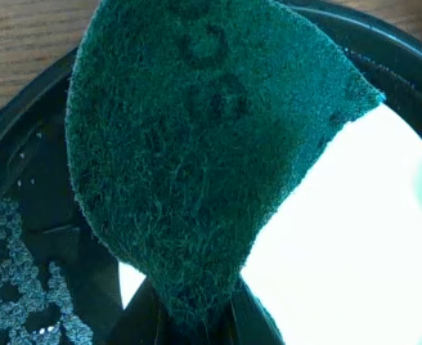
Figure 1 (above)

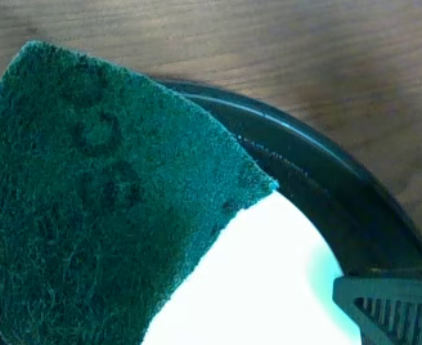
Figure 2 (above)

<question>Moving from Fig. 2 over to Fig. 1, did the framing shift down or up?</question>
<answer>down</answer>
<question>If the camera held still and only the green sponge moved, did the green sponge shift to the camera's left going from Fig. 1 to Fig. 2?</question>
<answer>yes</answer>
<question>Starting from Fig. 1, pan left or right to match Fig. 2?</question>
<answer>right</answer>
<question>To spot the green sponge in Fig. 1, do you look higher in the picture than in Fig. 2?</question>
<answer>yes</answer>
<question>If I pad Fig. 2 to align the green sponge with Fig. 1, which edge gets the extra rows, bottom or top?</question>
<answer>bottom</answer>
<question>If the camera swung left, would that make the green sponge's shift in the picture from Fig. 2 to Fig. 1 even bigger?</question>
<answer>yes</answer>
